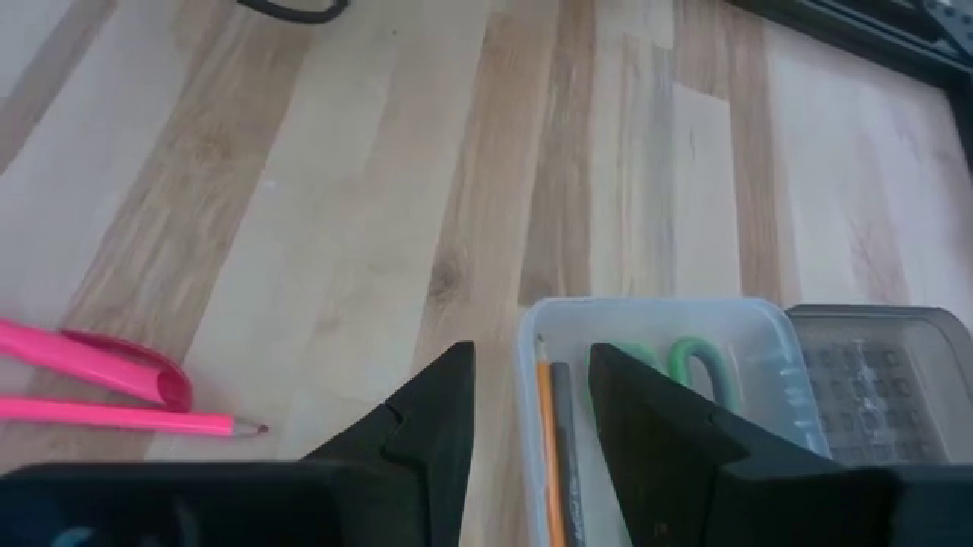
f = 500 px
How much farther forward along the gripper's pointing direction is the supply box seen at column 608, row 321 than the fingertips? Looks like 10.7 centimeters.
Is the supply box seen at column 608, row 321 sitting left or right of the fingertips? Right, I think.
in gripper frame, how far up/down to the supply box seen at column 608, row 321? It's 4.1 centimeters down in the gripper's frame.
